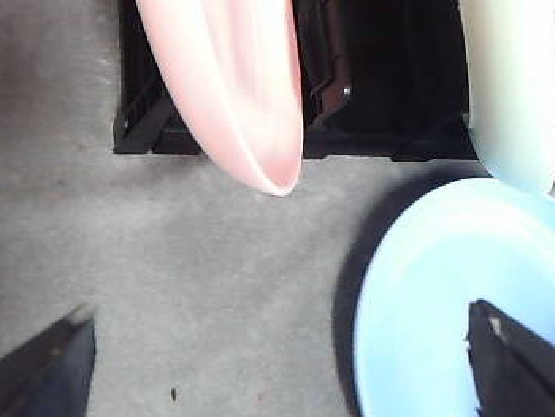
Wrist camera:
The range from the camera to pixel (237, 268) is 36.4 centimetres.
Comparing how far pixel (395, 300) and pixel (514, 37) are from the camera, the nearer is pixel (514, 37).
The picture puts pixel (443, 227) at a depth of 41.9 centimetres.
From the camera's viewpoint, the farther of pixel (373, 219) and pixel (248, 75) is pixel (373, 219).
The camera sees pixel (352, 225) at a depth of 39.9 centimetres.
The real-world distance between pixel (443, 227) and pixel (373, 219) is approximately 4.5 centimetres.
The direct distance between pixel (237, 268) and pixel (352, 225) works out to 7.4 centimetres.
